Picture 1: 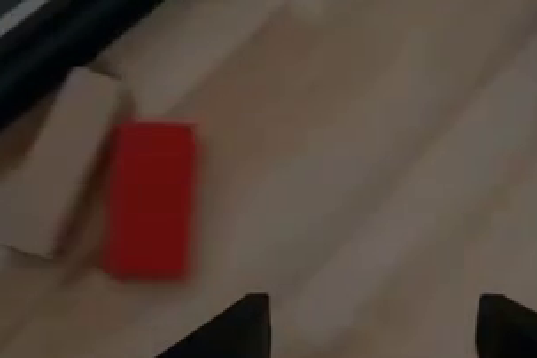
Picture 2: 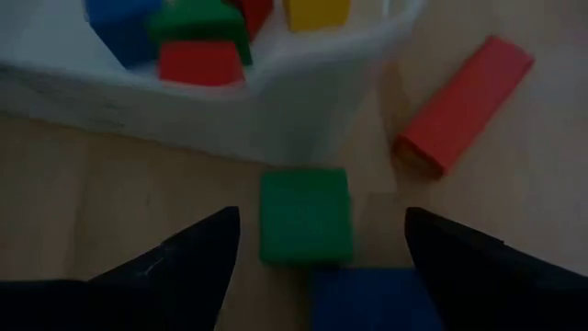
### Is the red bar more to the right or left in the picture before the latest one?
left

